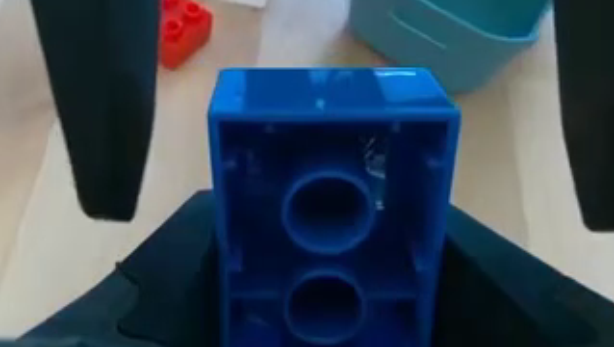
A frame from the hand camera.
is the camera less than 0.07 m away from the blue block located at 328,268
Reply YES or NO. NO
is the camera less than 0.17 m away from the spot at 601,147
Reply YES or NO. YES
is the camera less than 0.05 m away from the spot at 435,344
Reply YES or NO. NO
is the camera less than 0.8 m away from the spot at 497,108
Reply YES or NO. YES
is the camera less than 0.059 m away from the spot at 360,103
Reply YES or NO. NO
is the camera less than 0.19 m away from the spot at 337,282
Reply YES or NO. YES
